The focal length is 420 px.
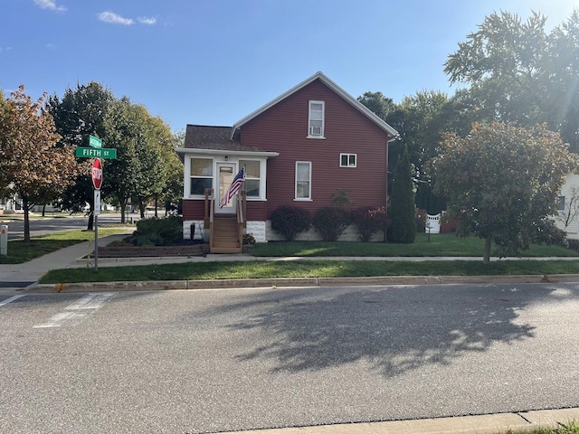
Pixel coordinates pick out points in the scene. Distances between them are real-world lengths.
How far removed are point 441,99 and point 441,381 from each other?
42.9 meters

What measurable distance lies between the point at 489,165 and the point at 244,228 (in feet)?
30.7

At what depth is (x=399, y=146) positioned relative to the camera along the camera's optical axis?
4106 cm

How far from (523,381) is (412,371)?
113 centimetres

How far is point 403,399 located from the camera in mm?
3977

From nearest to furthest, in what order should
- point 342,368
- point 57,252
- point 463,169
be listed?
point 342,368
point 463,169
point 57,252

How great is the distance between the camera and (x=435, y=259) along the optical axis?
43.9 ft

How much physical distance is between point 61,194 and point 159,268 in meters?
9.83

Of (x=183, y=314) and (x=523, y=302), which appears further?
(x=523, y=302)

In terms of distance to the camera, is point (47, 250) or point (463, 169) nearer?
point (463, 169)

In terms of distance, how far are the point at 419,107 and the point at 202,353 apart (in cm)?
4305

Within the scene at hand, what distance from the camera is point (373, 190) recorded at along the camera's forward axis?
19562 millimetres

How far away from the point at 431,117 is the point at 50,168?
33.4 m

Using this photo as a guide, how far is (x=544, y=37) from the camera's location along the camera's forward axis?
25.6m

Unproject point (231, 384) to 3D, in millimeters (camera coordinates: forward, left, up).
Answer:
(4266, 594, -1709)

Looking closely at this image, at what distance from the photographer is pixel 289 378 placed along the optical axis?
4.45 meters

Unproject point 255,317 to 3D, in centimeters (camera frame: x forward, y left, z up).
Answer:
(693, 56, -167)

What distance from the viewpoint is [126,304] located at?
25.9 ft

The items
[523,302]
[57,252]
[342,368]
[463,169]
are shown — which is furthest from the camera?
[57,252]

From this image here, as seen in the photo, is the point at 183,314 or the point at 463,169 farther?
the point at 463,169

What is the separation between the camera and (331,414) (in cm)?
366

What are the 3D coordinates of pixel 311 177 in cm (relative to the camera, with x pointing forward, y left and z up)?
(1894, -100, 178)

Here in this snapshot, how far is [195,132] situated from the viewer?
65.7ft
